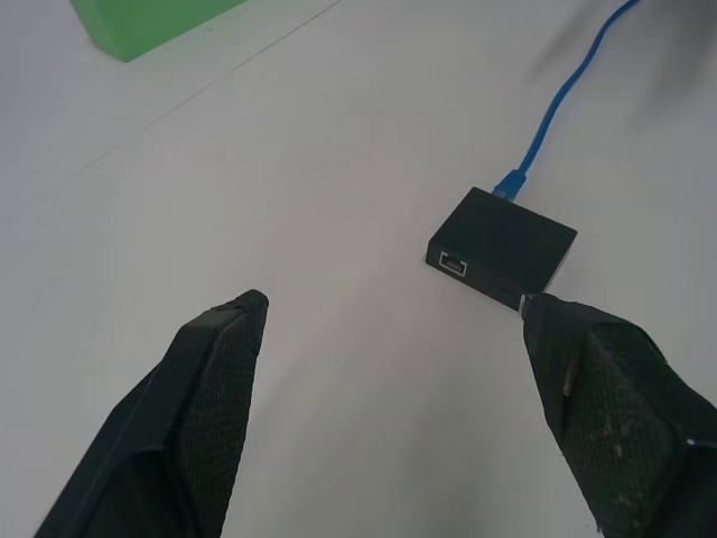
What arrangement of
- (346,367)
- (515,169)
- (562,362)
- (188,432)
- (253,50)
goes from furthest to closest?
(253,50) > (515,169) > (346,367) > (562,362) > (188,432)

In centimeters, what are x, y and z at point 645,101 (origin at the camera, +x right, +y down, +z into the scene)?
(18.2, -10.8, 27.7)

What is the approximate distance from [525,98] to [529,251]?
0.141 metres

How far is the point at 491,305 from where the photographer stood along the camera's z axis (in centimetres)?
20.1

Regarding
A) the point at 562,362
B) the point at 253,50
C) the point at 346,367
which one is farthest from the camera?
the point at 253,50

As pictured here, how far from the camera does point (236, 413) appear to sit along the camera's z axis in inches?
3.15

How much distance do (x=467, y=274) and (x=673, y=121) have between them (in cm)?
18.1

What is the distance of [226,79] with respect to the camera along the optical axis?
0.327 metres

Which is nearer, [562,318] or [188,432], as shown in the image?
[188,432]

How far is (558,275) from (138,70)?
1.131ft

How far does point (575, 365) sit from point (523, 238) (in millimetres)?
132

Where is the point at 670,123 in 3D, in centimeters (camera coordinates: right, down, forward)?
(18.9, -8.9, 26.4)

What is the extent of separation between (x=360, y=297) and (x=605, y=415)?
5.70 inches

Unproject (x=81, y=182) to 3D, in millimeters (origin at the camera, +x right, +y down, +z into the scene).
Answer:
(-175, -56, 275)

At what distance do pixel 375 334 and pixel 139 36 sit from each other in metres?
0.332

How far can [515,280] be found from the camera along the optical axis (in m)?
0.186

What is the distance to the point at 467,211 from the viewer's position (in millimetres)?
210

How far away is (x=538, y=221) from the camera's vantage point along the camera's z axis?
204mm

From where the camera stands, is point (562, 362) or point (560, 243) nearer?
point (562, 362)

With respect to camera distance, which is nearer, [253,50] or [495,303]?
[495,303]

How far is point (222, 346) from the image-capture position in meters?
0.073

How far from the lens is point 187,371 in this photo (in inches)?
2.60

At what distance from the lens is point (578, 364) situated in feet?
0.248
